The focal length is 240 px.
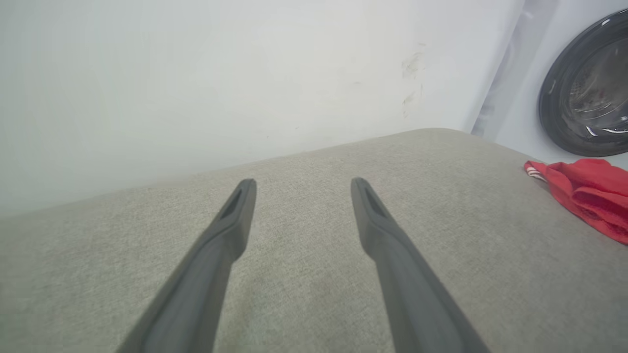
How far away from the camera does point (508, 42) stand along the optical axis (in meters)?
0.83

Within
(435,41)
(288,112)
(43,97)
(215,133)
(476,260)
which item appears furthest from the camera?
(435,41)

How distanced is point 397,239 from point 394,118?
697 millimetres

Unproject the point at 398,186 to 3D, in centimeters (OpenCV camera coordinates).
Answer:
(10.5, 2.3, 29.3)

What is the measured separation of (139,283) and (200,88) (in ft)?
1.10

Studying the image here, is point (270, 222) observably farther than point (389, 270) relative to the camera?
Yes

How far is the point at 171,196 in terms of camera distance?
0.26 metres

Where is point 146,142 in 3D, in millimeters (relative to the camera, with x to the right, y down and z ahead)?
(-278, -41, 400)

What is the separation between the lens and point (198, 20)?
1.195 ft

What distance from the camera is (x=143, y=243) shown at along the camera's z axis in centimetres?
19.4

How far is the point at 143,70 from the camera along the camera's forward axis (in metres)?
0.36

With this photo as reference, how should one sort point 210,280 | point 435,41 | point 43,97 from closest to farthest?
point 210,280 → point 43,97 → point 435,41

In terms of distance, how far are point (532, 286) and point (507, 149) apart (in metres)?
0.36

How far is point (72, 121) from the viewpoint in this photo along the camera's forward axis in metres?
0.34

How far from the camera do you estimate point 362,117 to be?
0.64 m

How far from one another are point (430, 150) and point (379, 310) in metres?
0.33

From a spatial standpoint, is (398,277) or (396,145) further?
(396,145)

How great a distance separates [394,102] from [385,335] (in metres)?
0.64

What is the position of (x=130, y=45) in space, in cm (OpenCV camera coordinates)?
(-25.8, -17.3, 33.5)

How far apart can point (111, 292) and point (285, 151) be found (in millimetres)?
429

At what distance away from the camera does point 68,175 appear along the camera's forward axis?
1.181 feet

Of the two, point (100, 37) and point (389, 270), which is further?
point (100, 37)

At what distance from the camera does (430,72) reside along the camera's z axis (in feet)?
2.31
